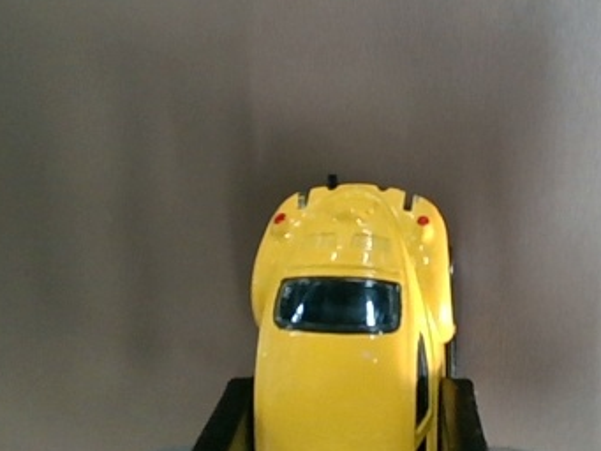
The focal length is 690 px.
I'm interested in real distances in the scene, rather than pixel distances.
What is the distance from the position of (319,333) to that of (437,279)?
2.8cm

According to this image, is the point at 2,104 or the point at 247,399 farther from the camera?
the point at 2,104

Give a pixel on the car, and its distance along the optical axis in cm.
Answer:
[342,344], 13.7 cm

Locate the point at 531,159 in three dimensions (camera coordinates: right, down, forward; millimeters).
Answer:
(52, -15, 149)

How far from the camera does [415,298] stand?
138mm

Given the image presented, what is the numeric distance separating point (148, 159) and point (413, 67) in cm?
6.9

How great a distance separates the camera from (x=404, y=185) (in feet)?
0.518

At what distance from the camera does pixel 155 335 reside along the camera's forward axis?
0.185m

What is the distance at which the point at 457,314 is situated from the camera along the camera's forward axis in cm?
16.3

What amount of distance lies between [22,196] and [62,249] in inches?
0.66

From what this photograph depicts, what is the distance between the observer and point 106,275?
0.603ft

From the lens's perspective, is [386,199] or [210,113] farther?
[210,113]

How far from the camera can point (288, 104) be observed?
6.32 inches

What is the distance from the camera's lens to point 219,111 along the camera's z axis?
0.542 ft

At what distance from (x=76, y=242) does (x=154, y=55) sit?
0.053 m

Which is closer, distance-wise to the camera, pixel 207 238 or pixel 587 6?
pixel 587 6

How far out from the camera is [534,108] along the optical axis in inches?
5.77

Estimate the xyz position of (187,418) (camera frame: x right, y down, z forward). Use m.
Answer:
(-0.029, 0.050, 0.189)
